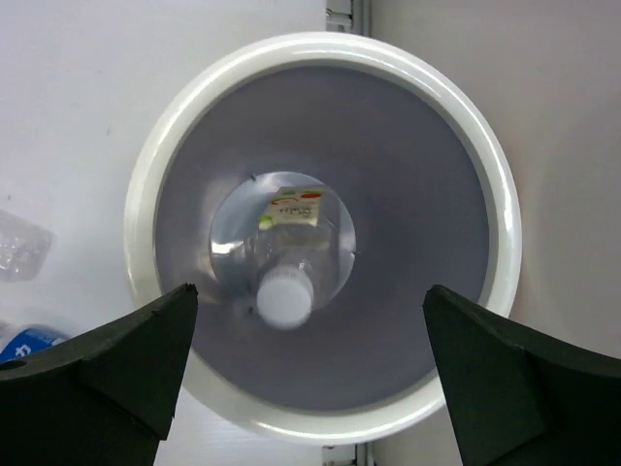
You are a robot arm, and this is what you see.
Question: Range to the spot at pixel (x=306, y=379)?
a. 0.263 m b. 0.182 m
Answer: a.

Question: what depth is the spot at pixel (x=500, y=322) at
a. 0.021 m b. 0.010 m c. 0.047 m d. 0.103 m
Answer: d.

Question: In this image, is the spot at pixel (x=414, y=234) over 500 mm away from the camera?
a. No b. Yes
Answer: a.

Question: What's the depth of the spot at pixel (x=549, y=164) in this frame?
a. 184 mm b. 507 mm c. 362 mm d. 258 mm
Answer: d.

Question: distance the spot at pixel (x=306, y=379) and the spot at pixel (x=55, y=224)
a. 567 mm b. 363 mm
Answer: b.

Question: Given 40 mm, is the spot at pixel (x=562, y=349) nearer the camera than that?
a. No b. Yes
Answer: a.

